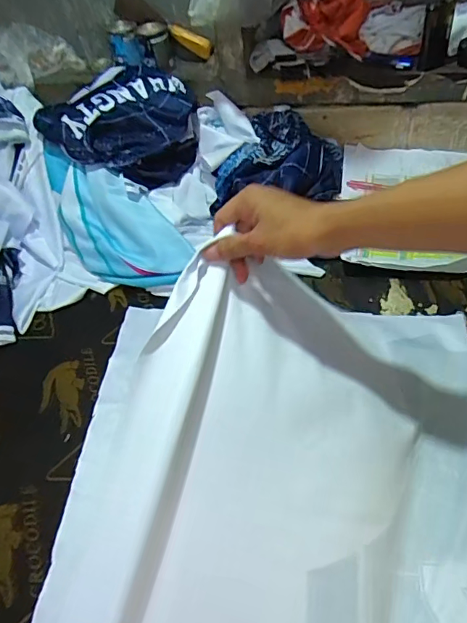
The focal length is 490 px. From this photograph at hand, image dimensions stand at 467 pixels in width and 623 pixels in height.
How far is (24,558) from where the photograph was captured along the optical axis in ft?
1.697

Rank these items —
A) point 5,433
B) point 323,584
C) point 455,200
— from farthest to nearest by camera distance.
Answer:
point 5,433
point 323,584
point 455,200

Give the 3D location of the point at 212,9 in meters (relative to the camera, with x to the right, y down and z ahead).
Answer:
(-0.028, -0.406, 0.669)

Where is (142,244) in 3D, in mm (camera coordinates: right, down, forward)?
(-136, -101, 749)

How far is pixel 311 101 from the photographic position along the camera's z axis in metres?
0.800

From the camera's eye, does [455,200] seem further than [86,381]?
No

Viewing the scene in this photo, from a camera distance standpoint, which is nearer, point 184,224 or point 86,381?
point 86,381

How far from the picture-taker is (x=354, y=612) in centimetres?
41.7

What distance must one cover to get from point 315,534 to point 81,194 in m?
0.601

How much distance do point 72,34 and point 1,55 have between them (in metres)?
0.125

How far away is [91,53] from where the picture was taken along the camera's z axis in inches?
33.72

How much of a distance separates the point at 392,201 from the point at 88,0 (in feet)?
2.232

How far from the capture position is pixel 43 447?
606 millimetres

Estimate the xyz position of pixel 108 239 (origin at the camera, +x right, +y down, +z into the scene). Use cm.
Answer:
(-18.9, -10.8, 75.8)

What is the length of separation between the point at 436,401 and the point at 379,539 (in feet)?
0.603

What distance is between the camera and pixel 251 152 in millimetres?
774

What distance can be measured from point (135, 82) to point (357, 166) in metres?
0.384

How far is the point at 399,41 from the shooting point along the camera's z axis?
30.53 inches

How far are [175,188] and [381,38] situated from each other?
40.9 cm

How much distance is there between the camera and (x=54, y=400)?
2.138ft

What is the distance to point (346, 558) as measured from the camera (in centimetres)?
43.6

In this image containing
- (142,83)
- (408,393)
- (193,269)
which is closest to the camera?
(193,269)

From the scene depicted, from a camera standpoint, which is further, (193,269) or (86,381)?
(86,381)
